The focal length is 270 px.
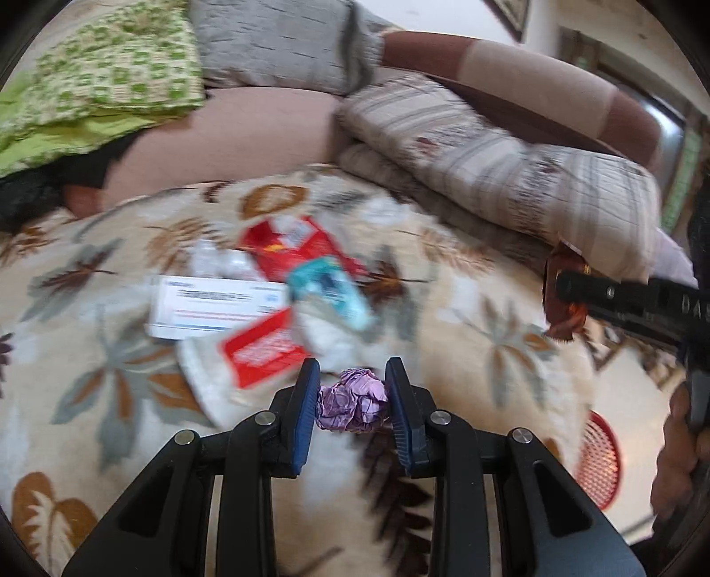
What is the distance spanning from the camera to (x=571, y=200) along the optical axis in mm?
295

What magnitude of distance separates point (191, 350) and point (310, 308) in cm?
9.6

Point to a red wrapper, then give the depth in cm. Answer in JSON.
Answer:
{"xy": [292, 250], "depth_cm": 26.2}

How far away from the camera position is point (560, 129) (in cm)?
42.3

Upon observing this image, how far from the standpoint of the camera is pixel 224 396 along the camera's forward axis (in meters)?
0.168

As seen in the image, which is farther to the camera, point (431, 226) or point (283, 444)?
point (431, 226)

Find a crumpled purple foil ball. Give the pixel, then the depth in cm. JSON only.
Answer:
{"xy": [353, 405], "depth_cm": 9.8}

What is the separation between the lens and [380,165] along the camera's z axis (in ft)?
1.898

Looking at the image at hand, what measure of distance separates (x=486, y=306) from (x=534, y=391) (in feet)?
0.416

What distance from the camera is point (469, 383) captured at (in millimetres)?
220

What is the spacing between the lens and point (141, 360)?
0.534 ft

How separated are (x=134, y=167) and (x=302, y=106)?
1.370ft

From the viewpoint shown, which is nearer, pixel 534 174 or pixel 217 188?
pixel 534 174

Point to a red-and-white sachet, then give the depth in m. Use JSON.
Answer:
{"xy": [262, 351], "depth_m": 0.173}

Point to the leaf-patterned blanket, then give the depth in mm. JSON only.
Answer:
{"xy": [510, 368], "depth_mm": 242}

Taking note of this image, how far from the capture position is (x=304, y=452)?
76 mm

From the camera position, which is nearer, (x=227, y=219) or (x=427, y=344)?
(x=427, y=344)

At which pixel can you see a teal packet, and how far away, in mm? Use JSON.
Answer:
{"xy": [330, 290], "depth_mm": 229}

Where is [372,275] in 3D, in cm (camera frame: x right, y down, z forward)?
(2.2, -2.4, 32.3)

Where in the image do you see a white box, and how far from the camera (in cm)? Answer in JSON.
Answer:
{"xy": [213, 309], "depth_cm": 19.4}

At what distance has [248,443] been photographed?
65 mm

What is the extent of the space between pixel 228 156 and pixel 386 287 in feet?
1.420

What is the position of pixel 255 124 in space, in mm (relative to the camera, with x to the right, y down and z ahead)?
(-210, -368, 478)
